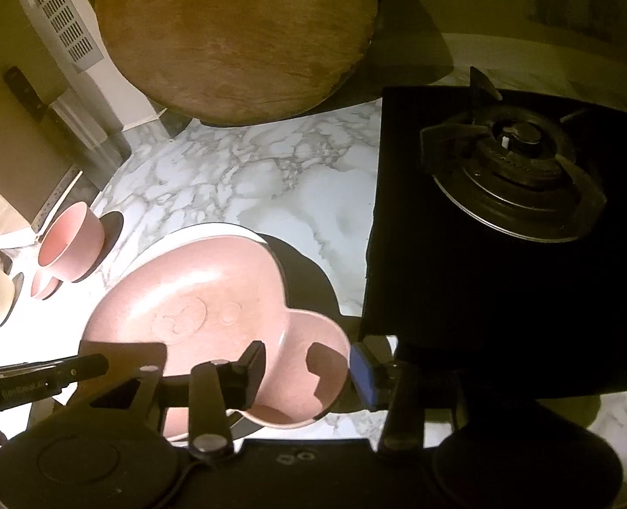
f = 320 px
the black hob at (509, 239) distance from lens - 9 inches
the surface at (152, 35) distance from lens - 12 inches
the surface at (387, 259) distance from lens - 10 inches
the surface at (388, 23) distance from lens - 15 inches
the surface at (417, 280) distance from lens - 9 inches
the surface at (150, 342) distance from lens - 9 inches
